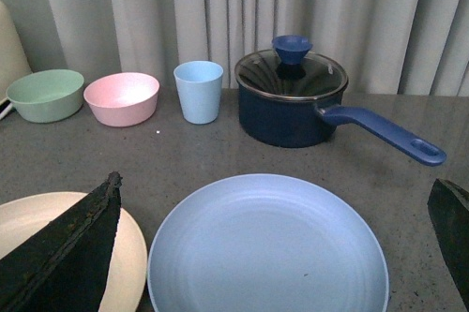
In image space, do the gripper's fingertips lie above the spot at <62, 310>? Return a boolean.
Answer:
True.
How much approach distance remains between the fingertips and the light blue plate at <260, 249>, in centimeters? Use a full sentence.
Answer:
The approach depth from the fingertips to the light blue plate at <260, 249> is about 18.4 cm.
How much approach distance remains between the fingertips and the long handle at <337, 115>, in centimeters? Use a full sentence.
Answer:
The approach depth from the fingertips to the long handle at <337, 115> is about 32.9 cm.
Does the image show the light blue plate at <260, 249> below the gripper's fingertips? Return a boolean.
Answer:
True.
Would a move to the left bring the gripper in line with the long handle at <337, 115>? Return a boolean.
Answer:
False
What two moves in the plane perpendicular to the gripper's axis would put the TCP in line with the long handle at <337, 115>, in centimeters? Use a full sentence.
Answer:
The alignment correction needed for the long handle at <337, 115> in gripper coordinates is 11.3 cm right and 17.7 cm down.
